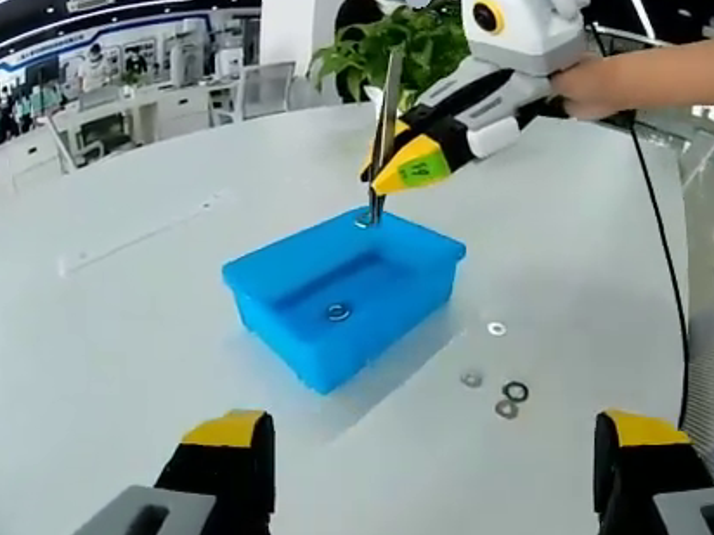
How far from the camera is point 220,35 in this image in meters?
4.719

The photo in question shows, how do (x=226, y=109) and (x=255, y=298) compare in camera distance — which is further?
(x=226, y=109)

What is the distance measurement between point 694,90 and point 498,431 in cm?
29.4

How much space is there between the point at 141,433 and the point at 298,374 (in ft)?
0.413

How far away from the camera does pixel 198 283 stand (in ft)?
1.138

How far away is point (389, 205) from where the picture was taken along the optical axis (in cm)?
49.3

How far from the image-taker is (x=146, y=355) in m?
0.262

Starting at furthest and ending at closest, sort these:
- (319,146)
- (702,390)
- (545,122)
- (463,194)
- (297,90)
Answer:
(297,90) → (545,122) → (319,146) → (463,194) → (702,390)

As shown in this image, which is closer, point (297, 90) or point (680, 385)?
point (680, 385)

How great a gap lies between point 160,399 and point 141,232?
0.962 ft

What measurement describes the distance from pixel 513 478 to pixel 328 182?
48.9 cm

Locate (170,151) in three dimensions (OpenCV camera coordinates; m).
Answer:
(-0.477, -0.275, 0.797)

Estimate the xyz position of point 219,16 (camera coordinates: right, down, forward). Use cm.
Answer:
(-243.7, -387.2, 454.6)

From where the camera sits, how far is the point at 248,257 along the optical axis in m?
0.287

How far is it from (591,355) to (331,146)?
2.180 feet

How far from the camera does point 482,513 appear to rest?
158mm

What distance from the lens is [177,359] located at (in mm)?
261

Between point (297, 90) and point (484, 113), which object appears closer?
point (484, 113)

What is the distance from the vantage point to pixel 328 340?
0.694 feet

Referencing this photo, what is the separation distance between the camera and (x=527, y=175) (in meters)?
0.621

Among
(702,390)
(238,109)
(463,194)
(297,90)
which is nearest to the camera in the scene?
(702,390)

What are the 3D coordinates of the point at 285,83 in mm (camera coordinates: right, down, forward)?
(-588, -1337, 2450)

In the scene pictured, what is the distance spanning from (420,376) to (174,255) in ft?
1.008
